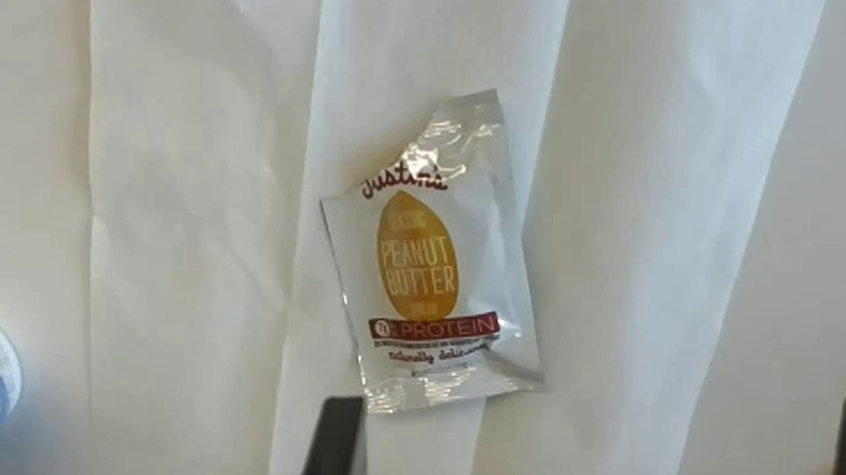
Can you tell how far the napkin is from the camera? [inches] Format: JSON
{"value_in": 11.8}

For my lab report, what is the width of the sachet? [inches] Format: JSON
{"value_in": 2.8}

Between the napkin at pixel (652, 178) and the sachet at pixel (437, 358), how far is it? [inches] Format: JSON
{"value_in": 3.9}

